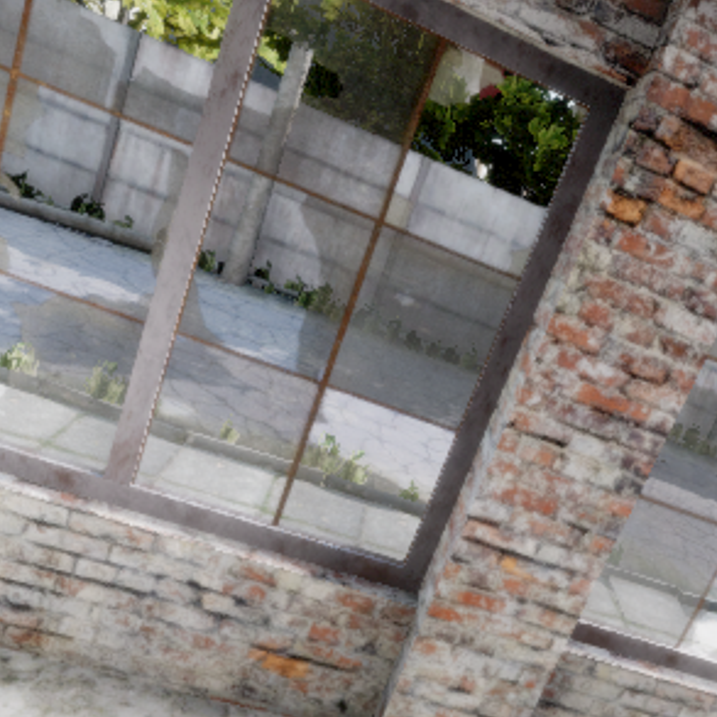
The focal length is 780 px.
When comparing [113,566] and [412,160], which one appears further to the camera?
[412,160]

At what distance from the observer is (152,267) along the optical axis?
15.8 meters

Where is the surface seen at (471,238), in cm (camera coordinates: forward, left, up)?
(1737, -255, 256)

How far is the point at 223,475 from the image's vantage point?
8.37 meters

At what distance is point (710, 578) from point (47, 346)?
897cm

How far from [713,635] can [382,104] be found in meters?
17.2

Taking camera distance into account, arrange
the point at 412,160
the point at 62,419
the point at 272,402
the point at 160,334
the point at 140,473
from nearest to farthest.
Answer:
the point at 160,334
the point at 140,473
the point at 62,419
the point at 272,402
the point at 412,160

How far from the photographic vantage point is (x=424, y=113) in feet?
68.4

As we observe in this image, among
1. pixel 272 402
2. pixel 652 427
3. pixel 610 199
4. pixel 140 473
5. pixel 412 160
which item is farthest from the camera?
pixel 412 160

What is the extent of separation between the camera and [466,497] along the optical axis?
3.09m

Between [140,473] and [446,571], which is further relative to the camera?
[140,473]

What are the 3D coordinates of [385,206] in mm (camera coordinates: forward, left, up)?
(17383, -715, 3141)

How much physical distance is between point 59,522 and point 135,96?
1546cm

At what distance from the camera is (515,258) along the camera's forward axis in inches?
684

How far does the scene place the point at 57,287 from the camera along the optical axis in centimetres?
1265

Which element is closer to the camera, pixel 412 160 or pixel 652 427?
pixel 652 427

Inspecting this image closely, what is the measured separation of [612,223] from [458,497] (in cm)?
129

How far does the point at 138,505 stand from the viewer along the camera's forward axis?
3.36 meters

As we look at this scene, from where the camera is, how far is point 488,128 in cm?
2107

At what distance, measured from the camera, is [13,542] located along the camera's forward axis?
331cm

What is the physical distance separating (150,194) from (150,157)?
28.0 inches

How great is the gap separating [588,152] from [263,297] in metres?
14.1

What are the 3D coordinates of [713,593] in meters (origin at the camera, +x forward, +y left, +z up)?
(9.45, -4.70, -3.12)
